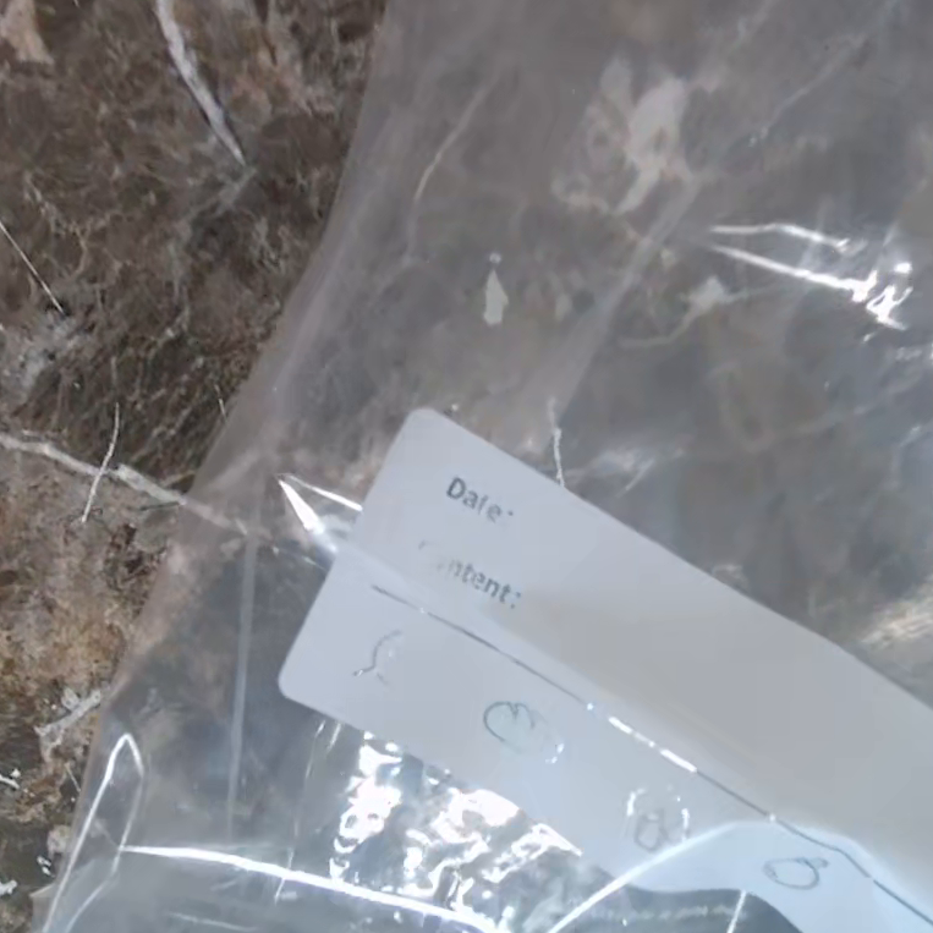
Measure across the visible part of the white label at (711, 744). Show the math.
Actual size ~ 5.0 cm
Edge pixels: (634, 884), (781, 617)
Size in the image = sqrt((781 - 634)**2 + (884 - 617)**2) = 305 px
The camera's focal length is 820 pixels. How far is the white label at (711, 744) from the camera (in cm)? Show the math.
Depth = focal length * actual size / size in the image = 820 * 5.0 / 305 = 13.4 cm
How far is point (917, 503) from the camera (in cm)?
18.5
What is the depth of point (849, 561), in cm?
19.1
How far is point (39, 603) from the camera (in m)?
0.24
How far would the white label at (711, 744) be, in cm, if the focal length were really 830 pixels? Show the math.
Depth = focal length * actual size / size in the image = 830 * 5.0 / 305 = 13.6 cm
